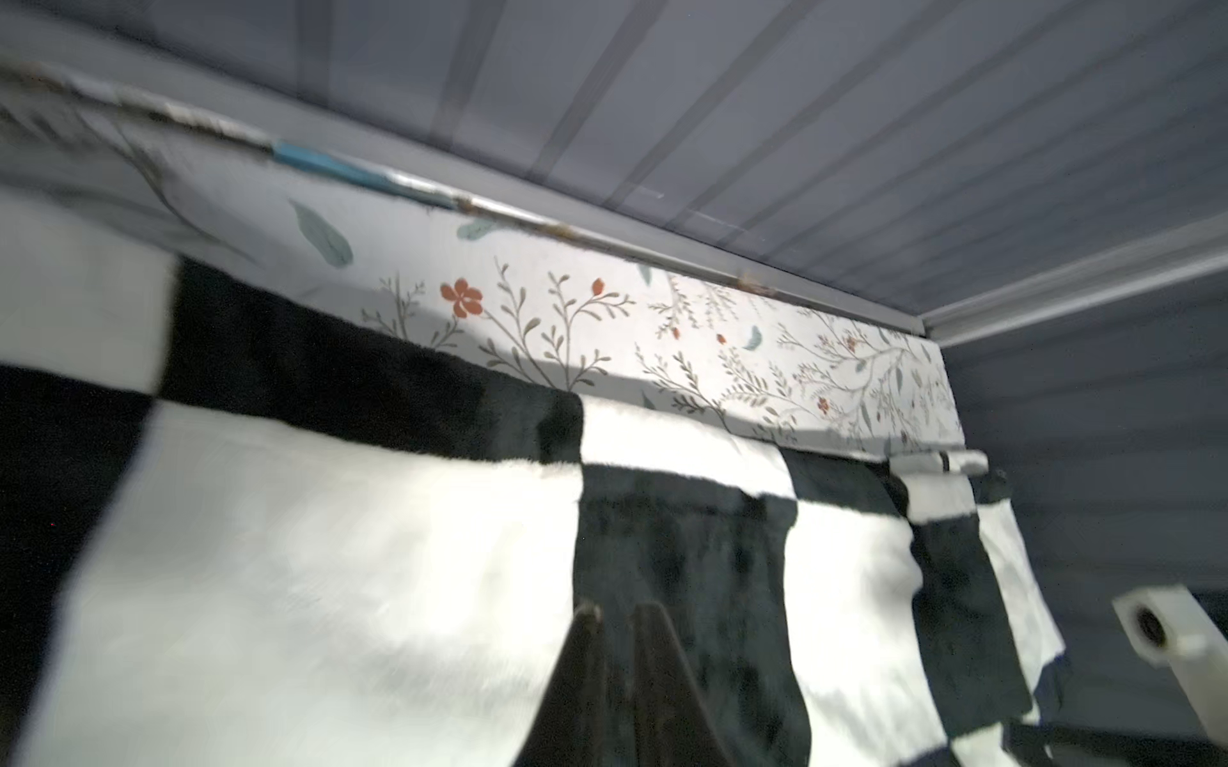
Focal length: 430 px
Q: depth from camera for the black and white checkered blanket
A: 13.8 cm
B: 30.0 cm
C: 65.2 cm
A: A: 13.8 cm
